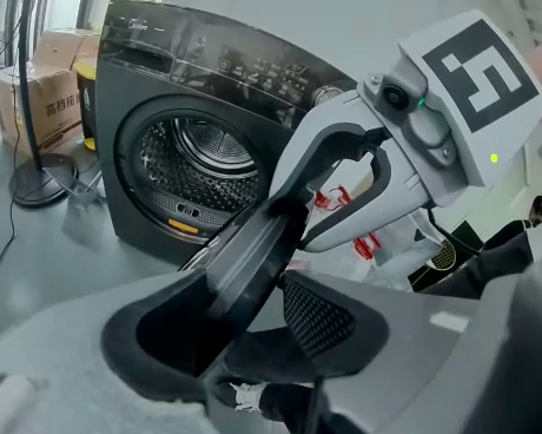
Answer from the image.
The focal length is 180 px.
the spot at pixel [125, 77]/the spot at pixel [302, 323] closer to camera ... The spot at pixel [302, 323]
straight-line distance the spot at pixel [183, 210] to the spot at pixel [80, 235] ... 53.3 cm
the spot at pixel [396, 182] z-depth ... 10.6 cm
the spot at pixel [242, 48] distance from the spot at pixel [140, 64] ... 18.8 cm
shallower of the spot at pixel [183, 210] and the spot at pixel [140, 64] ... The spot at pixel [140, 64]
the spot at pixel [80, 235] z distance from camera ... 50.8 cm
